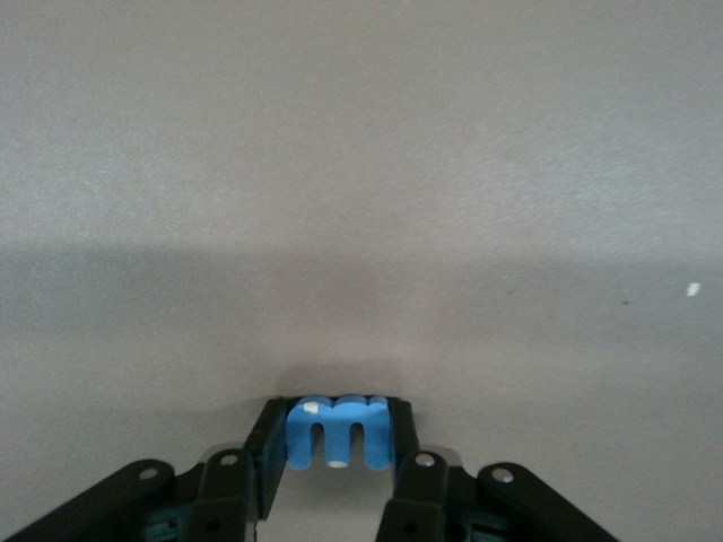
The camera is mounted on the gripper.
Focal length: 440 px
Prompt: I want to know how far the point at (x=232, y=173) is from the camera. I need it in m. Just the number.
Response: 0.149

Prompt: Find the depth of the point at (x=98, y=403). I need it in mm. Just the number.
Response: 154

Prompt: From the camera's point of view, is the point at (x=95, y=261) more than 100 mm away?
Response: Yes

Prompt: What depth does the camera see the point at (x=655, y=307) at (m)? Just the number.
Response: 0.156

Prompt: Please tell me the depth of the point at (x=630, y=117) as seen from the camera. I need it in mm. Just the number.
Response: 151

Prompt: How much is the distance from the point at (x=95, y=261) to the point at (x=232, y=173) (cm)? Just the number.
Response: 5.6

